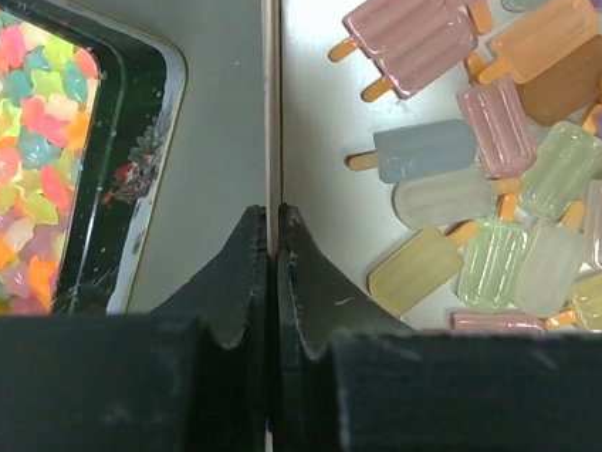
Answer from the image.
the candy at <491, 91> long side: 1 inch
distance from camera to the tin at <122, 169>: 9 inches
